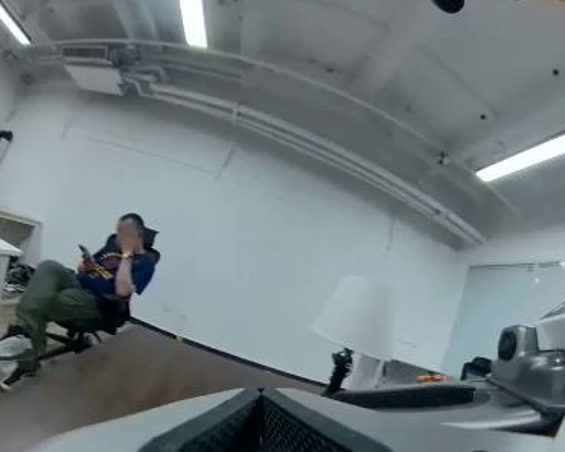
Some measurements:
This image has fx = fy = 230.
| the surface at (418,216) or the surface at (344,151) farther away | the surface at (418,216) |
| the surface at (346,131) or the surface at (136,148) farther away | the surface at (346,131) |
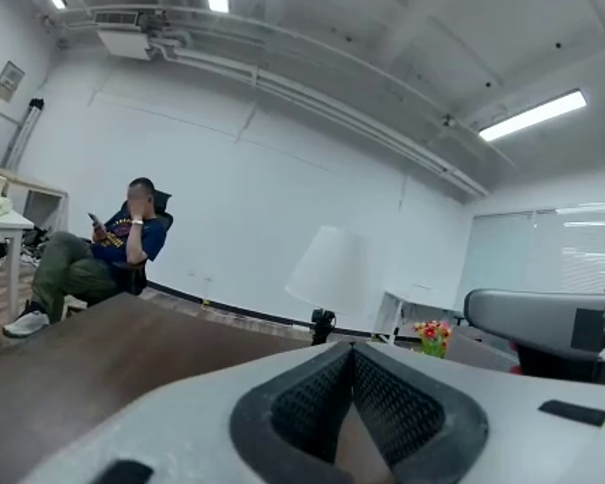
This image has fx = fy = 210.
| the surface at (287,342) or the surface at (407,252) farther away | the surface at (407,252) |
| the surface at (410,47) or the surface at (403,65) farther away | the surface at (403,65) |
